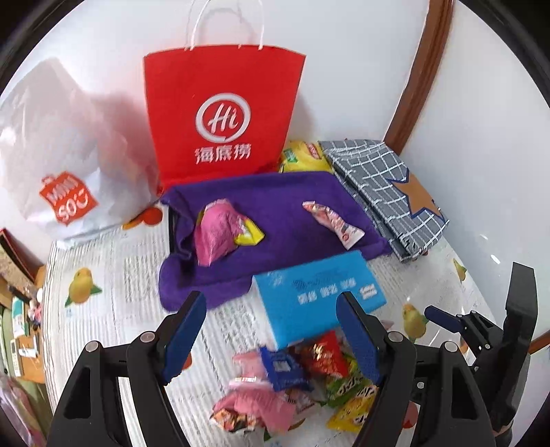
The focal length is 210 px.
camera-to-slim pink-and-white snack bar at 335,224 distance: 13.8 in
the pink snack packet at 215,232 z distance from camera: 10.4 in
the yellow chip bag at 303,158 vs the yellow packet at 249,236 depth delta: 5.9 in
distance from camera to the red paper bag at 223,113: 10.8 in
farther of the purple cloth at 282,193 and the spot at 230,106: the purple cloth at 282,193
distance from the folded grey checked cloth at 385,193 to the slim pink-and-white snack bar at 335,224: 7.9 in
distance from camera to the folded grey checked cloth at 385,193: 17.4 in
